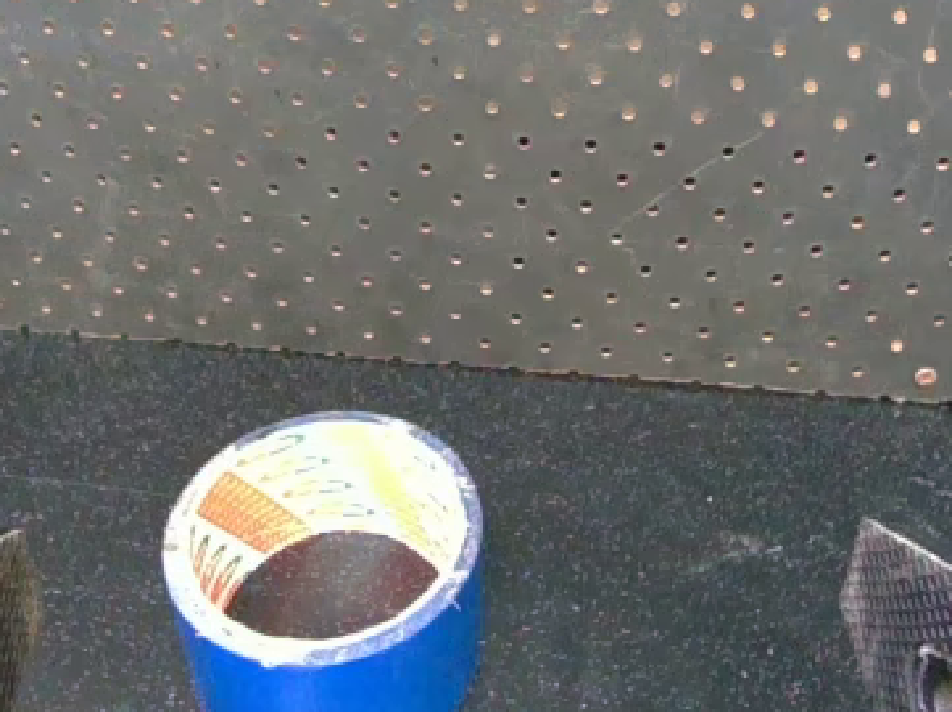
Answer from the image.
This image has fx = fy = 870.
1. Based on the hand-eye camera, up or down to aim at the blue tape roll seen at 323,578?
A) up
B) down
B
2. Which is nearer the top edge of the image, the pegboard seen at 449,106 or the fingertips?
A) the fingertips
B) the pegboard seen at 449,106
B
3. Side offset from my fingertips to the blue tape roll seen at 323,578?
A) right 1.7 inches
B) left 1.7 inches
B
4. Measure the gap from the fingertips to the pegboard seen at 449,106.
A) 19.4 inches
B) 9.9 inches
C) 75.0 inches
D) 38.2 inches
B
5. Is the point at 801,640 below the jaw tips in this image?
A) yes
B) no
A
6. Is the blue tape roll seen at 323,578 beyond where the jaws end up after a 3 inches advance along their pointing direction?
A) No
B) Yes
B
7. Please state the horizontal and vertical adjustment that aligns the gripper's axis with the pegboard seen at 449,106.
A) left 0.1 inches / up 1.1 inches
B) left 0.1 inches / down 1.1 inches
B
